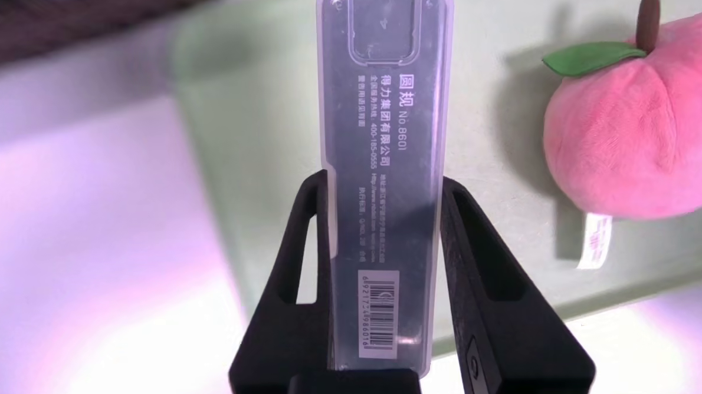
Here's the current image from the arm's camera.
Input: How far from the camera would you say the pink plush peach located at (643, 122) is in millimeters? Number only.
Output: 186
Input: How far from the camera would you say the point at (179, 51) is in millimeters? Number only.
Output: 261
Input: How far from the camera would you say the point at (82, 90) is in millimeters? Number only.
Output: 264
